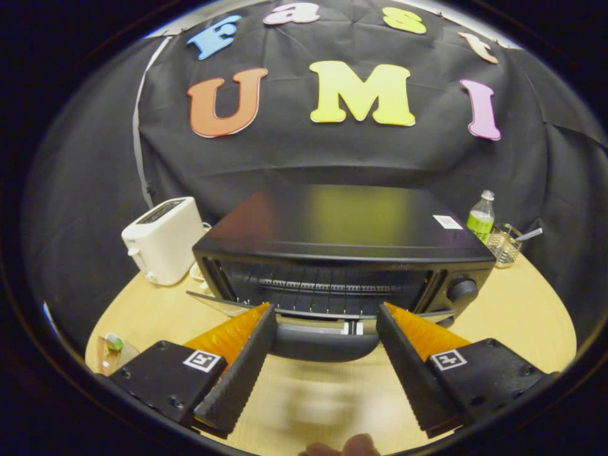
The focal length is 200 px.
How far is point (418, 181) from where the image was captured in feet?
1.916

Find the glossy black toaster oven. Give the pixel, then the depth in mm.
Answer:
(343, 253), 171 mm

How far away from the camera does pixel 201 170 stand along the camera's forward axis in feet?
2.107

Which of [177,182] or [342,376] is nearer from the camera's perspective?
[342,376]

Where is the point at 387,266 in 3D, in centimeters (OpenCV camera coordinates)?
(6.9, 3.8, 15.8)

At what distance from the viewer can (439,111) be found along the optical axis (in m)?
0.462

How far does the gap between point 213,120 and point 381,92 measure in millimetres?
579

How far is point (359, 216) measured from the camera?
0.768ft

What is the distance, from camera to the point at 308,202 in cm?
28.5

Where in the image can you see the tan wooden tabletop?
(512,316)

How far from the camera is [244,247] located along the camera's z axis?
0.627 feet

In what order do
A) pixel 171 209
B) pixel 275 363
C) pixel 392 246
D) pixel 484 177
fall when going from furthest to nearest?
pixel 484 177 > pixel 171 209 > pixel 275 363 > pixel 392 246

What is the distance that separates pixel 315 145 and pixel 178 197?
1.868ft

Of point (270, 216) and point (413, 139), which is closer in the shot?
point (270, 216)

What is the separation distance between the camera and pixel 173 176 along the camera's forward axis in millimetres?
658

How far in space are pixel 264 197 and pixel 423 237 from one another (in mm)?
240

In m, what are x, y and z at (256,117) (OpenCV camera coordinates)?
(-0.167, -0.413, 0.562)

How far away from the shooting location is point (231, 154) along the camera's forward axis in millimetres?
616

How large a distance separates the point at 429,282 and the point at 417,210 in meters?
0.119
